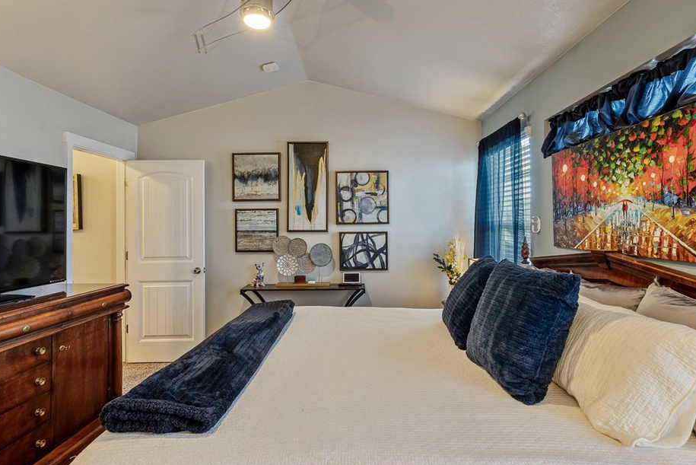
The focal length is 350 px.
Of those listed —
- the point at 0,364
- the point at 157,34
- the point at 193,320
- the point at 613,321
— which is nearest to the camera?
the point at 613,321

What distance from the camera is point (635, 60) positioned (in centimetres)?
158

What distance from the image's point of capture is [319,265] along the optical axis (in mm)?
3557

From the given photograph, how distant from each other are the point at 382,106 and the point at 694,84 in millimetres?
2626

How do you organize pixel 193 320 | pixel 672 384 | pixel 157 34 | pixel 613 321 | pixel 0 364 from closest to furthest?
pixel 672 384, pixel 613 321, pixel 0 364, pixel 157 34, pixel 193 320

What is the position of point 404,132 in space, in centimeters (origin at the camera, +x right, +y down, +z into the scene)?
(59, -105, 361)

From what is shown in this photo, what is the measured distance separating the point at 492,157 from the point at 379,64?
52.0 inches

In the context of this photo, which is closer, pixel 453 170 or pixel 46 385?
pixel 46 385

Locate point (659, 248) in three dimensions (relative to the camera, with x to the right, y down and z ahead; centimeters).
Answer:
(129, 6, 147)

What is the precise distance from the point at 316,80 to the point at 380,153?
1011 millimetres

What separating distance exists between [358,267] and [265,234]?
1.03m

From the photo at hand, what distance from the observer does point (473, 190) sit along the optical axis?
3.62 metres

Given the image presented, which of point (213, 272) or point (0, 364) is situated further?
point (213, 272)

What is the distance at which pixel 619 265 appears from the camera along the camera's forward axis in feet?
5.42

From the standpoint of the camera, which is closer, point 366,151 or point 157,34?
point 157,34

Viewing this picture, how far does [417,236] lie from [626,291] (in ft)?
7.21

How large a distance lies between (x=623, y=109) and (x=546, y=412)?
4.58 feet

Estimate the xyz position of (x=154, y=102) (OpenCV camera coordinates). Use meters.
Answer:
(-1.79, -1.20, 3.13)

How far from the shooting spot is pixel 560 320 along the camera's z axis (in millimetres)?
1207

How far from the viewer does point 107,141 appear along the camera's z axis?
308 cm

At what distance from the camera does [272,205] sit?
3.59 meters

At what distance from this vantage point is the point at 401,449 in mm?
920

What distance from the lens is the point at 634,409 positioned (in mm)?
951
